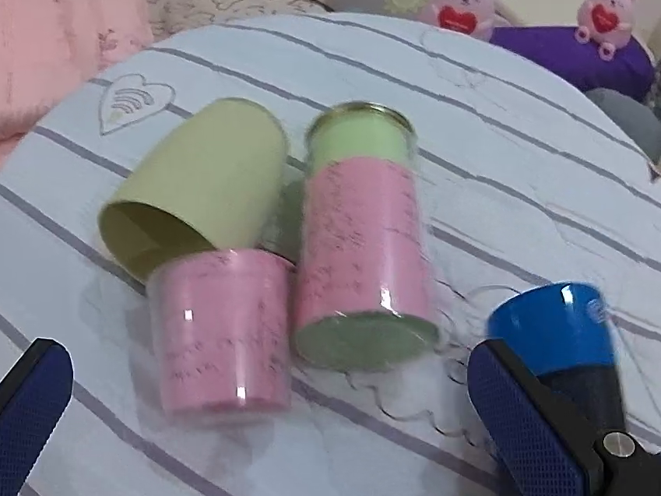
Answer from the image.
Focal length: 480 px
[request] Camera directions only: what left/right, up/down and forward/back move takes the tall pink-and-green can at pixel (367, 250) to the green cup at pixel (196, 188)? Answer in cm.
[reply] left 7.6 cm, up 2.7 cm and forward 1.6 cm
[request] Direction in the image for moving the pink cup at pixel (223, 343) to the tall pink-and-green can at pixel (367, 250)? Answer up or down.
[reply] up
[request] in the image, relative to the green cup at pixel (196, 188), is the blue can at pixel (562, 328) left or right?
[reply] right
